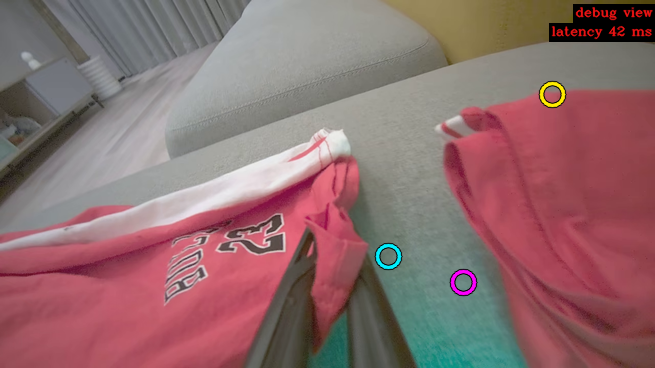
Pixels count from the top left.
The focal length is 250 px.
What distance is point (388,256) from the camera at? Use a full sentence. Seen from the camera, point (388,256) lies at a depth of 12.0 cm.
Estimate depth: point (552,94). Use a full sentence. Point (552,94) appears at a camera distance of 8.7 cm.
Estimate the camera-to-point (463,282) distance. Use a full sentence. In camera coordinates, point (463,282) has a depth of 10.4 cm.
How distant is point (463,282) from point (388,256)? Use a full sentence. Between point (388,256) and point (463,282), the distance is 3.2 cm.
